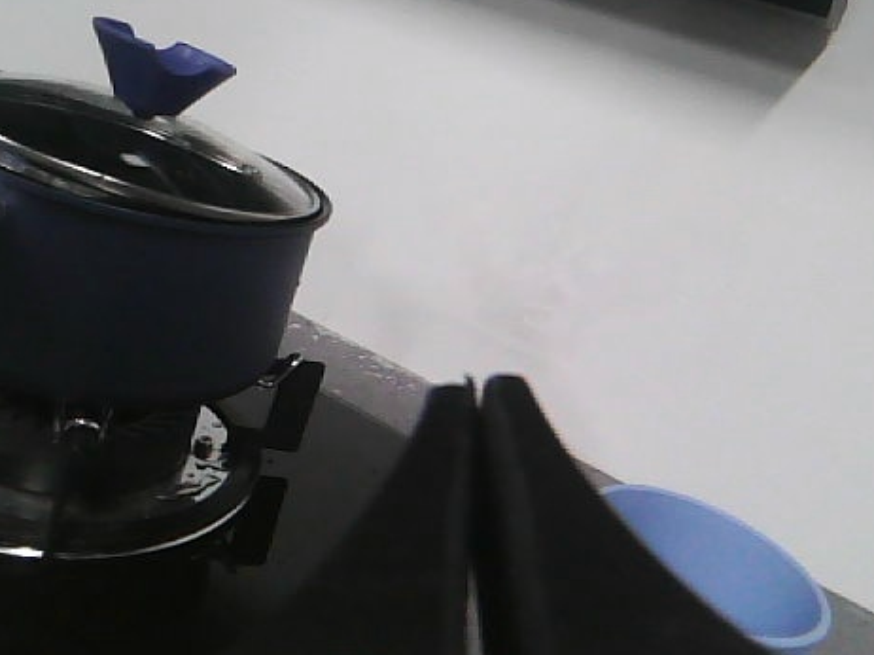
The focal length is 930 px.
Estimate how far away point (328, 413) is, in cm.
54.9
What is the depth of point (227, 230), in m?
0.348
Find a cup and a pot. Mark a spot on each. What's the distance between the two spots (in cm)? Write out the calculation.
Cup: pixel (729, 565), depth ≈ 33.0 cm
Pot: pixel (110, 254), depth ≈ 33.0 cm
Offset across the image ≈ 24.4 cm
Depth offset = 33.0 - 33.0 = 0.0 cm
Total distance = √(offset across the image² + depth offset²) = √(24.4² + 0.0²) = 24.4 cm
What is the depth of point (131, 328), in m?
0.342
